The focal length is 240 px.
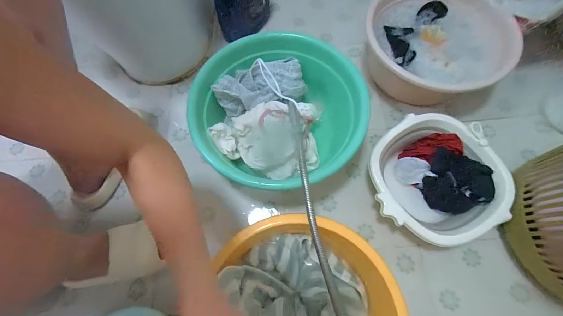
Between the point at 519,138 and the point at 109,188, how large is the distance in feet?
3.472

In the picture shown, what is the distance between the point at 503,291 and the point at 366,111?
0.477 metres

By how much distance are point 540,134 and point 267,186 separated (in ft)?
2.408

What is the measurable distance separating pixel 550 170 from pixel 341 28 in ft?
2.851

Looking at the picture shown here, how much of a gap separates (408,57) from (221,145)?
51.6cm

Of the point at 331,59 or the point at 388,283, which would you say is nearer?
the point at 388,283

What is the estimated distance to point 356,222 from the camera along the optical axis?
0.579 m

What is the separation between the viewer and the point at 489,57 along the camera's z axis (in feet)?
1.850

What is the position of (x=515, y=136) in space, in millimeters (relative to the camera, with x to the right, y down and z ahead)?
(612, -56, 637)

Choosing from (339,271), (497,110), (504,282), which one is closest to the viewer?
(339,271)

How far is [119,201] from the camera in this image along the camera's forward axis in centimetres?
61.0

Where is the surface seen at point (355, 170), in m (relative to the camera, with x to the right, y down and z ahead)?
(0.189, 0.032, 0.621)

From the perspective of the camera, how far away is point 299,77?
1.862 ft

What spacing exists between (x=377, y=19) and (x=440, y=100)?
0.287 metres

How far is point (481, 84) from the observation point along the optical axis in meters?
0.543

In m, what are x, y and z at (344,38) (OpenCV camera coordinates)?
(0.289, -0.547, 1.114)

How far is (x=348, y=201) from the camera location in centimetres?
59.1

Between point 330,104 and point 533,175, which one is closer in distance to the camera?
point 533,175

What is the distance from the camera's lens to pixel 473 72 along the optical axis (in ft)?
1.823

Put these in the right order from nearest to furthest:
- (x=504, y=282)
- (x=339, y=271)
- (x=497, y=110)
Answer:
(x=339, y=271), (x=504, y=282), (x=497, y=110)

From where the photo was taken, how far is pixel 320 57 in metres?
0.610

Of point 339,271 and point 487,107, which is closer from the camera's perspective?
point 339,271
